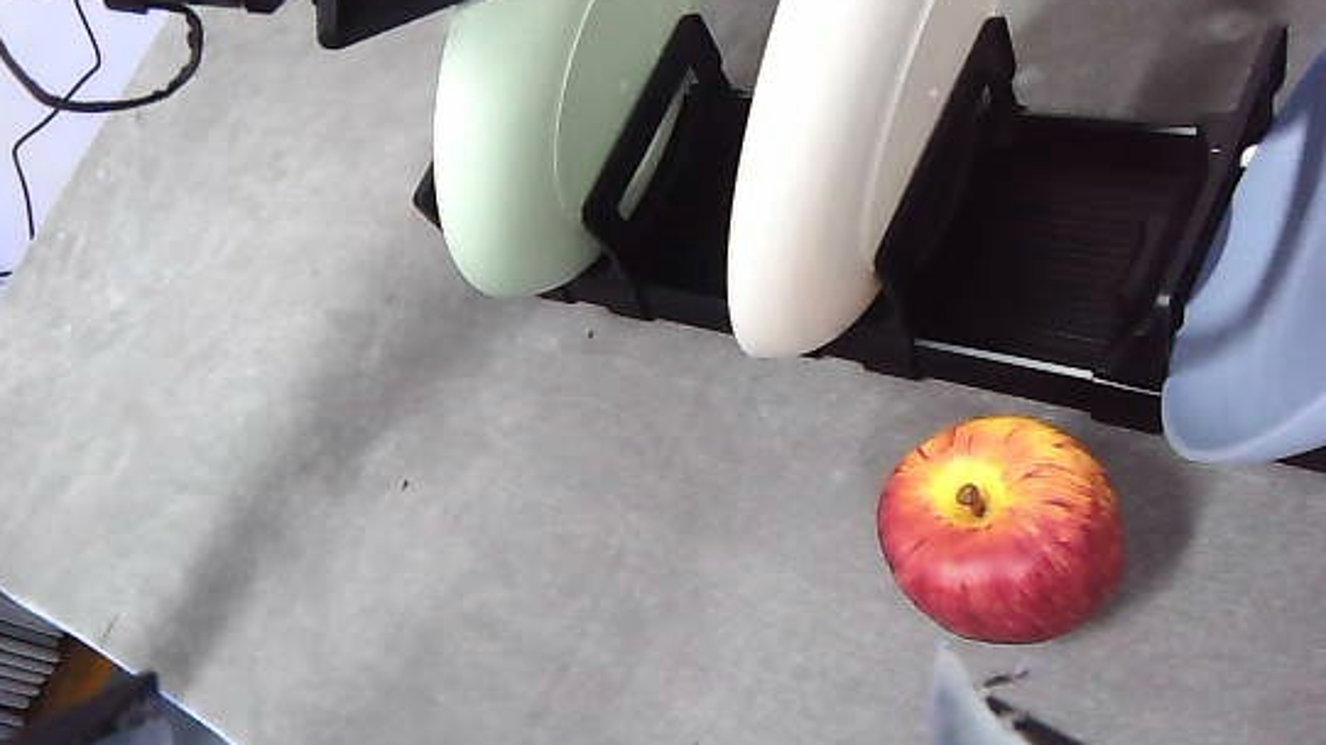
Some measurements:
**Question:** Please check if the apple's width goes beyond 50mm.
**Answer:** Yes

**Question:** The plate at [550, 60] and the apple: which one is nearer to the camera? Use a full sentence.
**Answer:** Comparing the plate at [550, 60] with the apple, the nearer to the camera is the apple.

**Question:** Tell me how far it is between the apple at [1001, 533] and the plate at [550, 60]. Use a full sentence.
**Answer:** The vector from the apple at [1001, 533] to the plate at [550, 60] has a length of 229mm.

